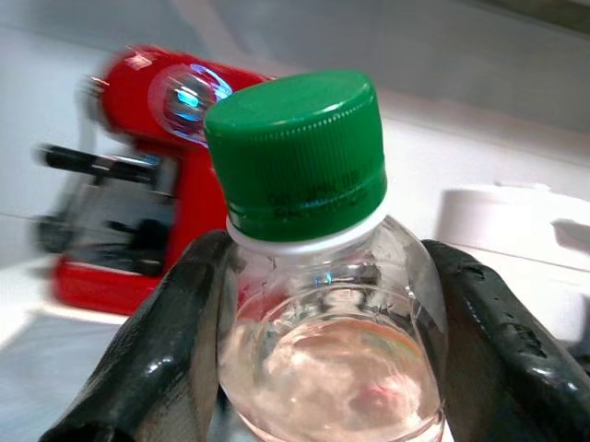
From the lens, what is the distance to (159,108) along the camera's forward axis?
0.381m

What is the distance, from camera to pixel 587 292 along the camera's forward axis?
0.393m

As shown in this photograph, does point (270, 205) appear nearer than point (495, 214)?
Yes

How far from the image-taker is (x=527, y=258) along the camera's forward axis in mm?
399

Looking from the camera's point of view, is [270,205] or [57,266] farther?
[57,266]

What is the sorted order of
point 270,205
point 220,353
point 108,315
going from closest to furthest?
point 270,205, point 220,353, point 108,315

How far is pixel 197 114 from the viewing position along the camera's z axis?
38.0 centimetres

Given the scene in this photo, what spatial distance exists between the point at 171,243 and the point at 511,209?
0.371 m

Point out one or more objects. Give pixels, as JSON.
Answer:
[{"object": "green-capped bottle", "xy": [318, 304]}]

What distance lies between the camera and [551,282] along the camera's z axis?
0.392m

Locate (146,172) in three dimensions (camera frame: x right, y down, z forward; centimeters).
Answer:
(-17.4, -5.2, 43.9)

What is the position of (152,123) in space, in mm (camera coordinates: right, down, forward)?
(-146, -96, 384)

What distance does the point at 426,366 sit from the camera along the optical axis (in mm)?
84

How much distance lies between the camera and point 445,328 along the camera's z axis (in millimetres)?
78

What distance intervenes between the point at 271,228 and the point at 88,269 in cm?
37.7

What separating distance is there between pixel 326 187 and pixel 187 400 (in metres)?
0.041

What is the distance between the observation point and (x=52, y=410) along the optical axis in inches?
7.33
